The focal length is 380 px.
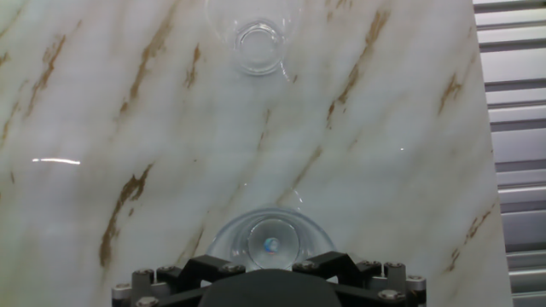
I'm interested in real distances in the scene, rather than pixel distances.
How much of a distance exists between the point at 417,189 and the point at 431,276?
8.4 centimetres

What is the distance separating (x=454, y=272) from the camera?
1.223 ft

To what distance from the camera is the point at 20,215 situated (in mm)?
379

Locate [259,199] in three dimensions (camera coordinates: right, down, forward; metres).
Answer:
(-0.015, 0.049, 0.378)

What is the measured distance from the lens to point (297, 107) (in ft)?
1.257

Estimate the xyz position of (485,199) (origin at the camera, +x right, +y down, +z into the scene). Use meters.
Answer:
(0.204, 0.048, 0.377)

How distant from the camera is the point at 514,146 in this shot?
15.04 inches

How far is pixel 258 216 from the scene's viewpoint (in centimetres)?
36.4

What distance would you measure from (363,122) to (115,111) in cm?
24.7

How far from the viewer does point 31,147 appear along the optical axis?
382 mm

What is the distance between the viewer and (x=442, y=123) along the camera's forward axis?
1.249 ft

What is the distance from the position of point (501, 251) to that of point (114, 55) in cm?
42.5

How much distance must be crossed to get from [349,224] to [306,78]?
0.151 metres

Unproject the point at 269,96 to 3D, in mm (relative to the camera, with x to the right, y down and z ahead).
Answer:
(-6, -53, 384)

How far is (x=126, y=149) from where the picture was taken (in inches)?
15.02

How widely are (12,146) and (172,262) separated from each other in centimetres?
19.6

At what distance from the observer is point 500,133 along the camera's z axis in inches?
15.07

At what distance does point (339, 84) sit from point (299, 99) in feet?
0.139
